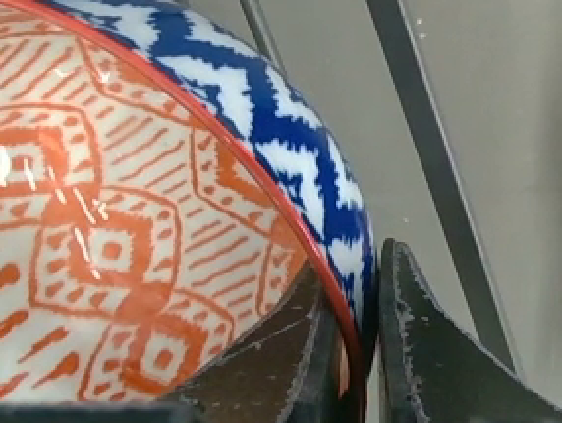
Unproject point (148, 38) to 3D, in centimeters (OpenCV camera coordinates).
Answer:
(-1.9, -2.5, 11.4)

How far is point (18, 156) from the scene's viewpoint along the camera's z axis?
17.1cm

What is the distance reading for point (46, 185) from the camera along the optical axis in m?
0.175

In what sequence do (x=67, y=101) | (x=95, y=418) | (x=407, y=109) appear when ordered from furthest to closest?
1. (x=407, y=109)
2. (x=67, y=101)
3. (x=95, y=418)

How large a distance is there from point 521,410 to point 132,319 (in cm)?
12.3

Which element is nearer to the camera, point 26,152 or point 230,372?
point 230,372

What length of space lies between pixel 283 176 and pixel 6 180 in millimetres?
86

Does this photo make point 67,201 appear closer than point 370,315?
No

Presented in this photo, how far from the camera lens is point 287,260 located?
165mm

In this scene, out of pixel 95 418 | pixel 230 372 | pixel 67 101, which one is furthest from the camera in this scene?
pixel 67 101

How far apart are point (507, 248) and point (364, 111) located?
0.084m

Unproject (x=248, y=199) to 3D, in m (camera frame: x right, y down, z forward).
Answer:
(-0.007, -0.003, 0.166)

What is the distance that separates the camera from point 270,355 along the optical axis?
9.3 cm

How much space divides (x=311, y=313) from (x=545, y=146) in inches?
8.31

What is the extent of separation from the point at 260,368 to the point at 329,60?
17.0 cm

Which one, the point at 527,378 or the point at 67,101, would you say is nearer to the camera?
the point at 67,101

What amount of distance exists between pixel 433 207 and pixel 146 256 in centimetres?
12.5

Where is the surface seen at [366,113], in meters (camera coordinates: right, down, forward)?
(0.029, -0.033, 0.254)

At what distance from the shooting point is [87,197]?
176mm

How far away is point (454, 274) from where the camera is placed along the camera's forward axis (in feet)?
0.920

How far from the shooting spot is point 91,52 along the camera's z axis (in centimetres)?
15.3

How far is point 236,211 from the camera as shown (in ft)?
0.553

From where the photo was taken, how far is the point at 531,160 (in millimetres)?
287
